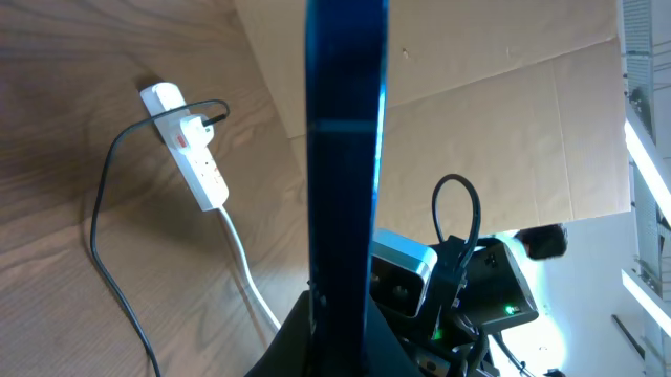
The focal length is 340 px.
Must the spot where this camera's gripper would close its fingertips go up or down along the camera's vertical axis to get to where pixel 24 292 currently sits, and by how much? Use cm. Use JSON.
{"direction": "down", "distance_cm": 6.2}

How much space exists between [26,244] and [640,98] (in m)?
3.906

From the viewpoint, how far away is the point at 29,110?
13.83 inches

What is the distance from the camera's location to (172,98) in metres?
0.511

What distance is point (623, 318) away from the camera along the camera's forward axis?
12.656ft

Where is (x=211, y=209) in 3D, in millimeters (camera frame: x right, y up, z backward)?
(-217, -36, -581)

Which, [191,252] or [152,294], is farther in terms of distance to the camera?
[191,252]

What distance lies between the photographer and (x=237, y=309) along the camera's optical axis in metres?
0.582

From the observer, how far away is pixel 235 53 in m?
0.794

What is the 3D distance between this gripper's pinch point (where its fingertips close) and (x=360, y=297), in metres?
0.036

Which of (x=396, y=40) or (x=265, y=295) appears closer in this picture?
(x=265, y=295)

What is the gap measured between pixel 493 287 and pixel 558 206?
73.7 cm

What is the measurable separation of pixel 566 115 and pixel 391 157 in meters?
0.412

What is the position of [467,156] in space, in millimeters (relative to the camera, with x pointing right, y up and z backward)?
(327, 82, -861)

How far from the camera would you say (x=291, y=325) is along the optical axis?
2.80 inches

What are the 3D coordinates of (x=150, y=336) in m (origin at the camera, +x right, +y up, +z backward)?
(-0.233, -0.183, -0.418)

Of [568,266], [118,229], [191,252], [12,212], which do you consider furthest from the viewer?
[568,266]

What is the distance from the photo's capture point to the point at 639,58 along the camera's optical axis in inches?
107.27

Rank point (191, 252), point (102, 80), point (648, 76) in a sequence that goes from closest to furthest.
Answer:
point (102, 80) → point (191, 252) → point (648, 76)

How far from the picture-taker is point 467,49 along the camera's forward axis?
76.4cm

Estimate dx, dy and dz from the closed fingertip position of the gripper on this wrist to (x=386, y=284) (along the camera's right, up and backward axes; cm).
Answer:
(3.0, -2.3, -10.6)

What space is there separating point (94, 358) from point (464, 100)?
0.819m

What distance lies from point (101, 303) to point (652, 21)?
3634 mm

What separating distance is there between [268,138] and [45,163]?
1.725 ft

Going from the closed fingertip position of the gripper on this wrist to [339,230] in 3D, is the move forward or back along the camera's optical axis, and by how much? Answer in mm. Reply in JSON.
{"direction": "back", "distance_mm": 39}

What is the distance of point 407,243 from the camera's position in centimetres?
19.8

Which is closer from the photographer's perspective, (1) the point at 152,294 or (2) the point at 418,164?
(1) the point at 152,294
